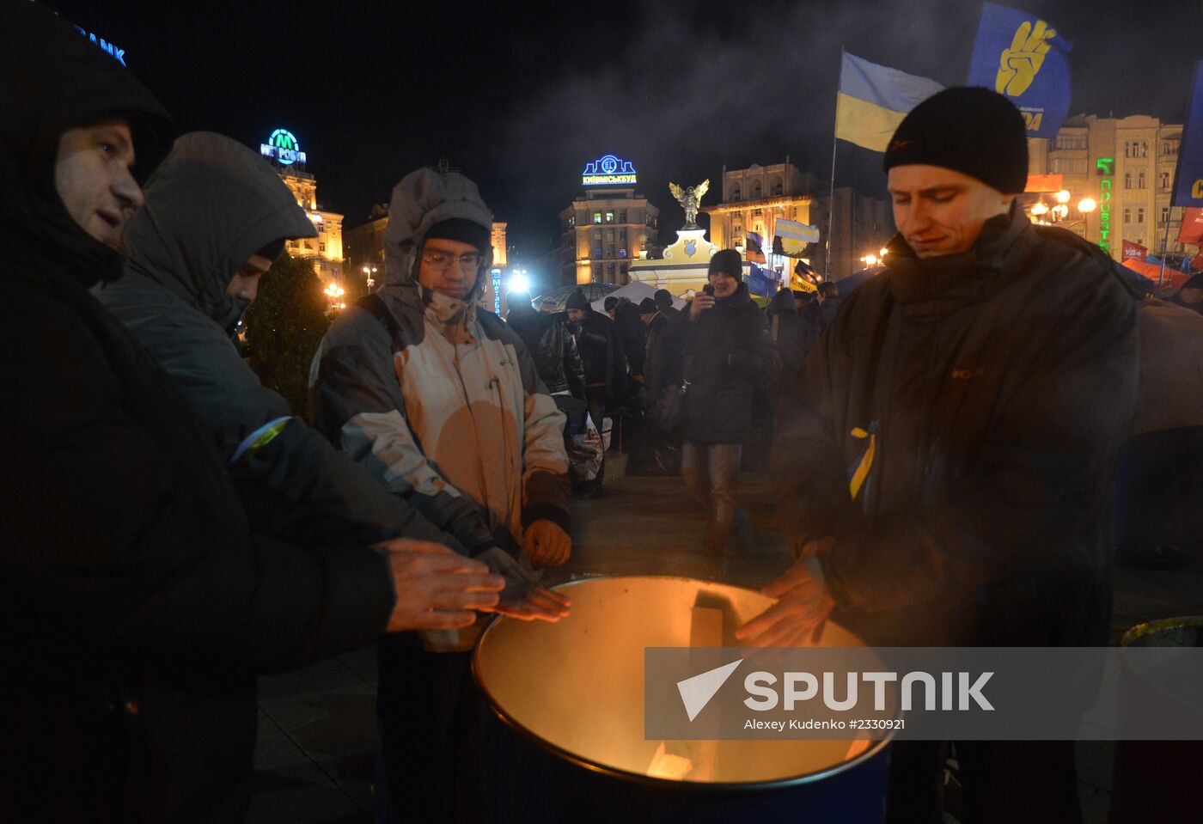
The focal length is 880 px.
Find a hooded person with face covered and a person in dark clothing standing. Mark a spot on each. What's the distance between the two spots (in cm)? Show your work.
Hooded person with face covered: pixel (196, 352), depth ≈ 141.7 cm
Person in dark clothing standing: pixel (722, 391), depth ≈ 462.2 cm
Difference in the image plane ≈ 128.8 cm
Depth difference = 462.2 − 141.7 = 320.5 cm
Distance = √(difference in the image plane² + depth difference²) = √(128.8² + 320.5²) = 345.4 cm
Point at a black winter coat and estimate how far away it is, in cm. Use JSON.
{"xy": [967, 444], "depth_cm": 145.1}
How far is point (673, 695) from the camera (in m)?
1.371
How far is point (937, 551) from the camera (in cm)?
131.8
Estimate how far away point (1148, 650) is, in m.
1.406
